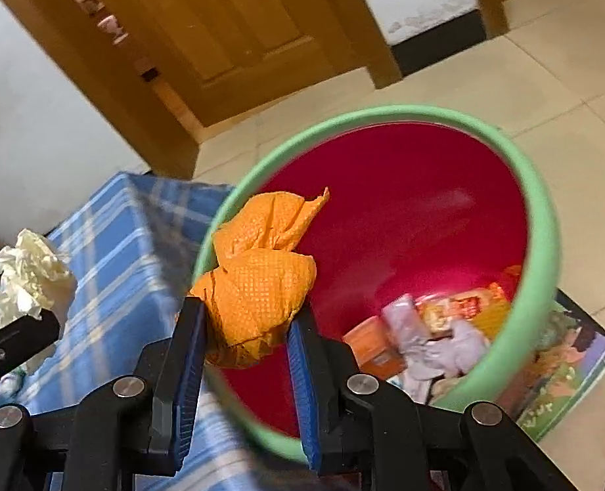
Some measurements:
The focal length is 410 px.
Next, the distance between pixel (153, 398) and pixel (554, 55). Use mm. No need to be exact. Pixel (554, 55) lies at a distance from pixel (153, 398) of about 1360 mm.
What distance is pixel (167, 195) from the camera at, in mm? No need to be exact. The camera is separated from pixel (167, 195) by 505 mm.
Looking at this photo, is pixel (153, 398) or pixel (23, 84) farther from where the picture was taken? Comparing how far pixel (153, 398) and pixel (23, 84) are from the camera, the farther is pixel (23, 84).
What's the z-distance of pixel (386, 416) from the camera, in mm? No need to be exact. Along the camera's viewing axis, pixel (386, 416) is 74 mm out.
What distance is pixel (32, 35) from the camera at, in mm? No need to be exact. From the viewpoint of this photo, pixel (32, 35) is 1000 mm away.
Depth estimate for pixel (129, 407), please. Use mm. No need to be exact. The photo places pixel (129, 407) at a depth of 71 mm.
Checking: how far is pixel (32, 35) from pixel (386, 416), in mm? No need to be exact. The distance separating pixel (32, 35) and pixel (386, 416) is roughly 1486 mm.
